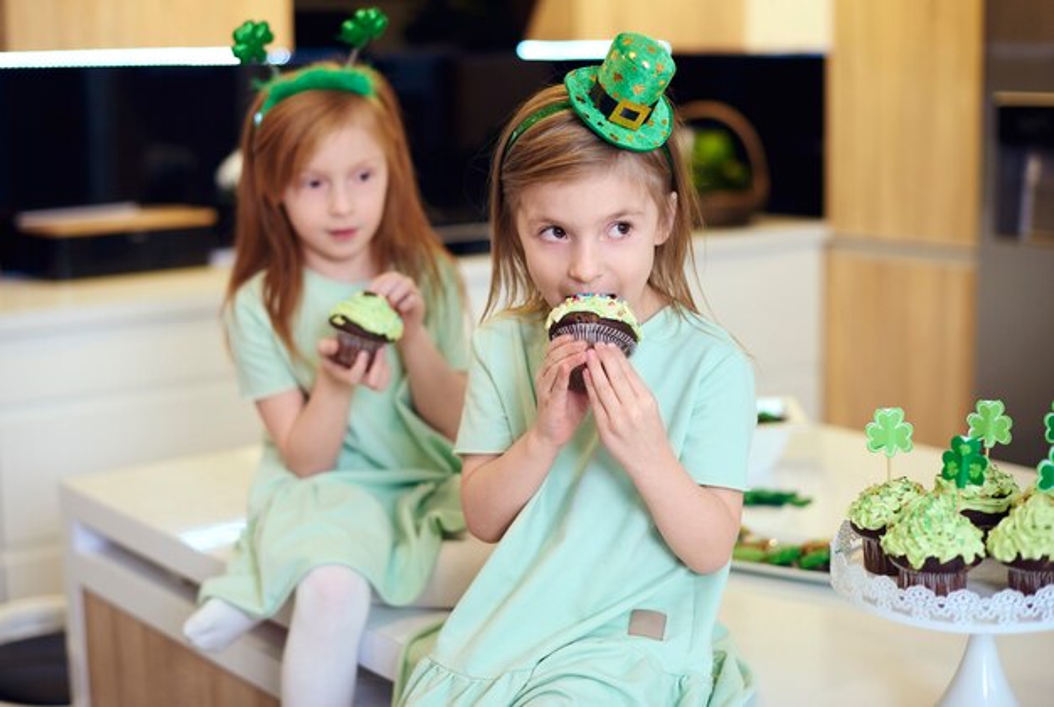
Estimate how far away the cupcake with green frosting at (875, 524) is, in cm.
127.1
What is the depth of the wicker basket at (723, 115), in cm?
404.7
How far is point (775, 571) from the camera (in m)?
1.681
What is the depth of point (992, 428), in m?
1.280
